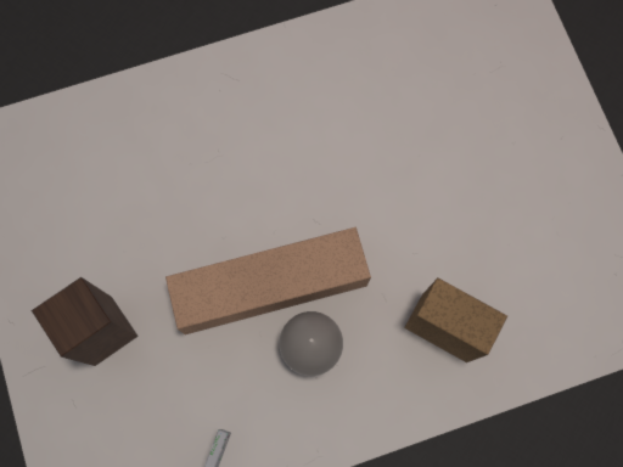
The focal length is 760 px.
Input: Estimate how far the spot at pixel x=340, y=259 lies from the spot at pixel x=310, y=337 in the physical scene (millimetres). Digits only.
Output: 75
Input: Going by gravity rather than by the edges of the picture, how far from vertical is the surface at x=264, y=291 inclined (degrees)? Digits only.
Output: 90
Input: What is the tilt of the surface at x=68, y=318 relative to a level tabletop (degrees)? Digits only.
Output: 0
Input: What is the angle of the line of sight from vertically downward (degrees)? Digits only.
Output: 14
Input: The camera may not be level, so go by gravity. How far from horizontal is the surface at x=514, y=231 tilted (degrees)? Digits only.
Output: 0
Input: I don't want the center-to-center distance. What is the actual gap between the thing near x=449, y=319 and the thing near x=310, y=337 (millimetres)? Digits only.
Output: 60
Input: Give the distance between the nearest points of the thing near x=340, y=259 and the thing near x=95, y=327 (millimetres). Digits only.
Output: 42
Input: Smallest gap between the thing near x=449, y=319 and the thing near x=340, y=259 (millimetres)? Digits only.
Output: 48
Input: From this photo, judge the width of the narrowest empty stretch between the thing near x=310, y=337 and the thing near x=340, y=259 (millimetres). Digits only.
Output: 12
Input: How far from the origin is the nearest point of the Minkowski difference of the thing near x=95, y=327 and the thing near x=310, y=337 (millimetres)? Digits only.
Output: 131
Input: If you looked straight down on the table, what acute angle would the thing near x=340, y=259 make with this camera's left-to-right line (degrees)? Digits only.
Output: 15
